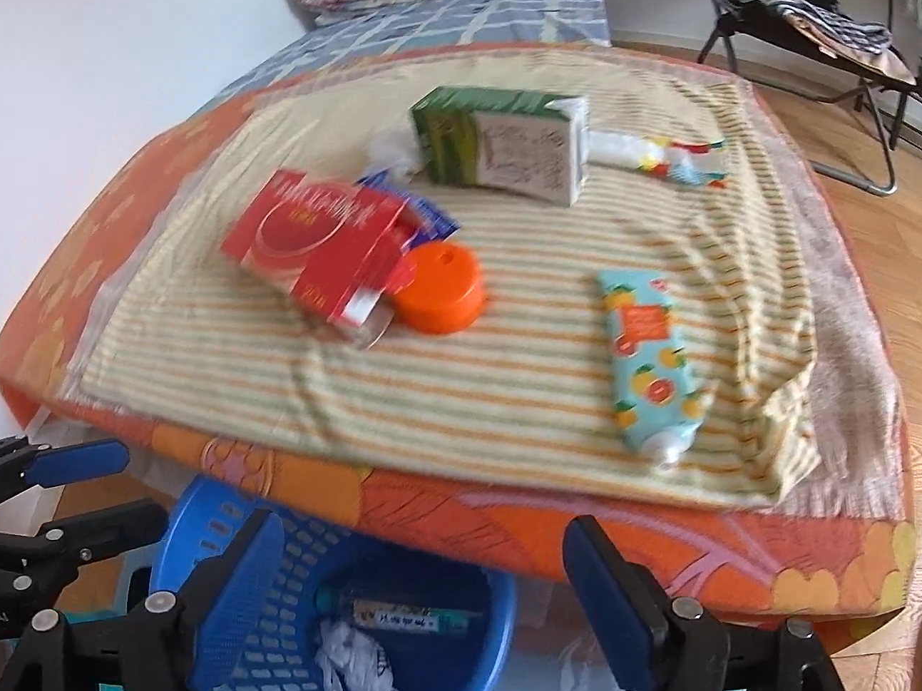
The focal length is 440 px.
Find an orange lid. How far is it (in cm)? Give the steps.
Position in the image: (439, 289)
Edge pixels: (393, 306), (482, 273)
Apparent span = sqrt((482 - 393)^2 + (306 - 273)^2) = 95 px
Actual span: about 4.7 cm
Depth = focal length * actual span / apparent span = 440 * 4.7 / 95 = 21.8 cm
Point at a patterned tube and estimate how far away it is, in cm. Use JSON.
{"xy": [649, 356], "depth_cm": 18.2}
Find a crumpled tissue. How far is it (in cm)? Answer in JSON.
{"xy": [354, 664], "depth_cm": 37.9}
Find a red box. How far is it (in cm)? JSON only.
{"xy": [314, 242], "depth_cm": 23.5}
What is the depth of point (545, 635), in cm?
38.9
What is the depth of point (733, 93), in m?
0.285
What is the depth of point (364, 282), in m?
0.214
